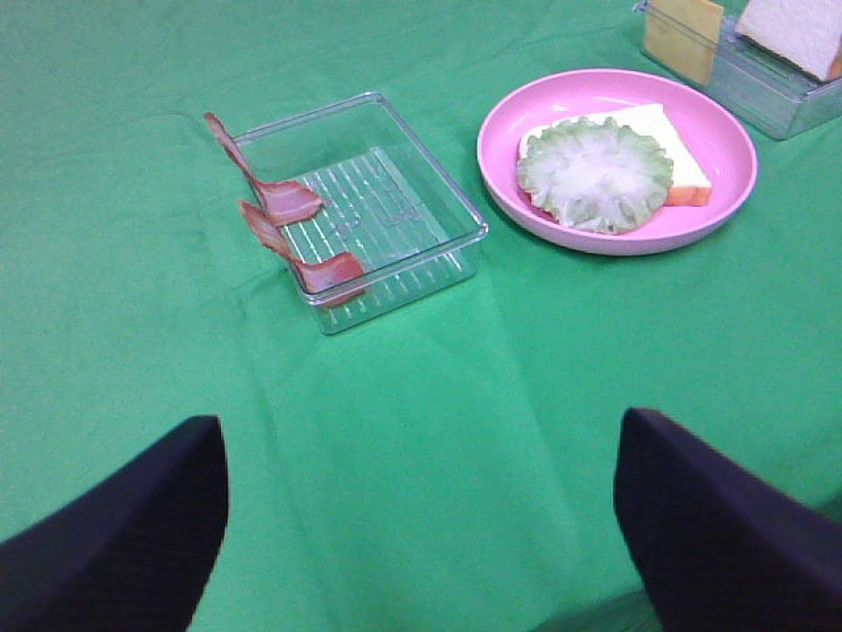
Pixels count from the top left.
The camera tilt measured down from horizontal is 52 degrees.
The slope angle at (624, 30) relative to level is 0 degrees.
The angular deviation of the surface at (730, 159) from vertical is 48 degrees.
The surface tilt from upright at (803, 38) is 10 degrees.
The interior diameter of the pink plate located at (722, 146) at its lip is 0.198 meters.
